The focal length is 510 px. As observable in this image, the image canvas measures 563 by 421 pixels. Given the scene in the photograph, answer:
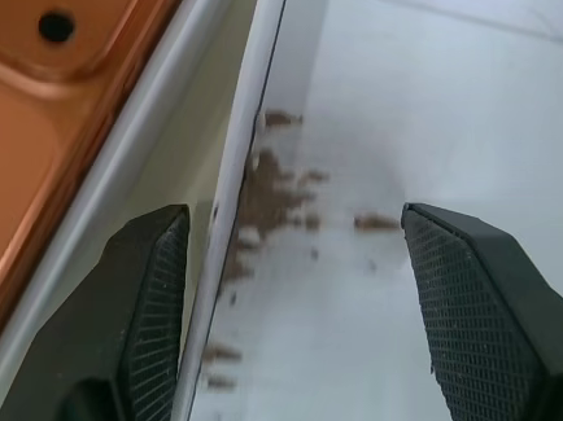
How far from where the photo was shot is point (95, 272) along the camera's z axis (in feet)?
0.229

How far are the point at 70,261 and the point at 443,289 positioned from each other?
2.52 inches

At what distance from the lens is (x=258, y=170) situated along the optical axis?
0.108 m

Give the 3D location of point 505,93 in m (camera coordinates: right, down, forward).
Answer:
(0.049, -0.026, 0.114)

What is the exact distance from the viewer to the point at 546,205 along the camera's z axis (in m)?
0.115

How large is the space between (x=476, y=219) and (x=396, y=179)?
28 mm

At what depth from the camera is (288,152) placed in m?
0.109

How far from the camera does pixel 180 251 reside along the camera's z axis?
87 millimetres

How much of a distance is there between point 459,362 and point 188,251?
57mm

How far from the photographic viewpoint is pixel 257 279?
0.107 metres

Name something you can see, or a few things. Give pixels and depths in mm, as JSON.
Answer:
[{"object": "upturned lid", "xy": [467, 135], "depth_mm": 114}]

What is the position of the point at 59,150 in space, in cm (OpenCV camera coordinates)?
(-3.8, -1.0, 8.6)

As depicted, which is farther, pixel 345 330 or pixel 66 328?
pixel 345 330

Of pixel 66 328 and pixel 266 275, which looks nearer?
pixel 66 328

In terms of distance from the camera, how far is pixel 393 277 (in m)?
0.112

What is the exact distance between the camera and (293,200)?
4.26 inches

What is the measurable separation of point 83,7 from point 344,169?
0.060 metres
